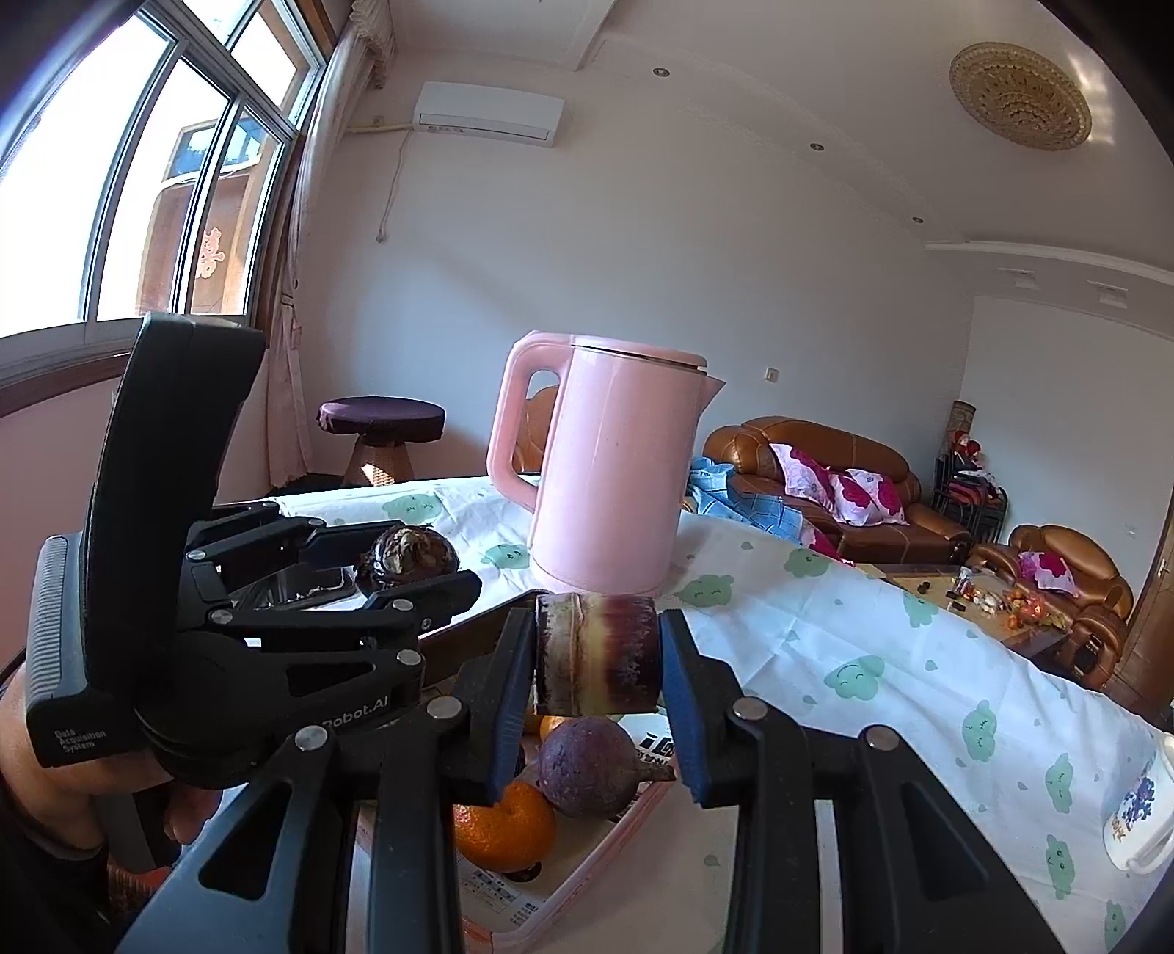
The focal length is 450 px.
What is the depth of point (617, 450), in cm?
36.5
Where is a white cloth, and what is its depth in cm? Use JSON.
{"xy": [784, 614], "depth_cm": 39.6}
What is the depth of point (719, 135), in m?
2.077
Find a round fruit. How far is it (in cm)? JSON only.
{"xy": [511, 836], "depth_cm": 14.4}
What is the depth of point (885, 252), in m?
2.623
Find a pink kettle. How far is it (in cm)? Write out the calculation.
Pixel: (605, 501)
Opposite edges: (489, 444), (685, 485)
Size in the image = √((685 − 489)² + (485 − 444)²) = 200 px
Physical size ≈ 18.5 cm
Distance from the camera = focal length × physical size ÷ size in the image = 450 × 18.5 ÷ 200 = 41.6 cm
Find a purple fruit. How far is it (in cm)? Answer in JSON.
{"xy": [593, 770], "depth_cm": 16.4}
